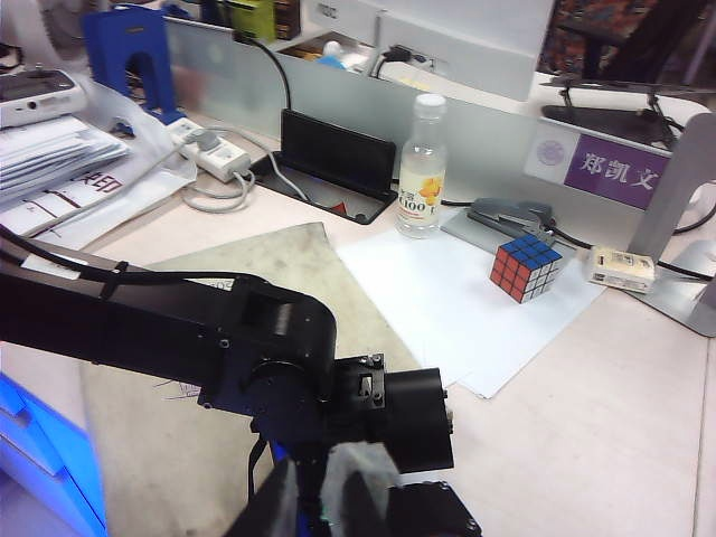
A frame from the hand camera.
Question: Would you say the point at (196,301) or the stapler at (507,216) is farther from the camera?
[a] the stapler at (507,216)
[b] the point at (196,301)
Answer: [a]

